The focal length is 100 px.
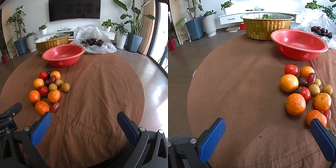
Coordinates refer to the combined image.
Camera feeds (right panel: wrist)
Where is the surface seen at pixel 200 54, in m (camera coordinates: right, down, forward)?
(-0.877, -0.492, 1.505)

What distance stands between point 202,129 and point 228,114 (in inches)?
2.55

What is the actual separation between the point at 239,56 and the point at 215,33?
7.208 feet

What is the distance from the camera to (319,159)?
10.5cm

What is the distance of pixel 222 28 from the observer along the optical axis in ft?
7.282

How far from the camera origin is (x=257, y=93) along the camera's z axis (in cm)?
21.8

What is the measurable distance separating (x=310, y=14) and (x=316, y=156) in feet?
1.761

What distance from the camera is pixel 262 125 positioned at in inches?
6.62

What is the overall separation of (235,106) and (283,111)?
96 mm

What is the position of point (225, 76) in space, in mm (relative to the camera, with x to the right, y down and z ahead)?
(-73, -22, 271)

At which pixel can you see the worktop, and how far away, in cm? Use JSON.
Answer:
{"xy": [237, 86], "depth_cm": 23.8}

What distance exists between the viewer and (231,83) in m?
0.248

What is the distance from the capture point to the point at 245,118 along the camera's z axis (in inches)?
7.15

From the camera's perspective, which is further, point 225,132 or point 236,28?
point 236,28

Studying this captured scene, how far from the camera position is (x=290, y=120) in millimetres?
167

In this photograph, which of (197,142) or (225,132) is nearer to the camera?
(197,142)

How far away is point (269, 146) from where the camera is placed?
0.463ft
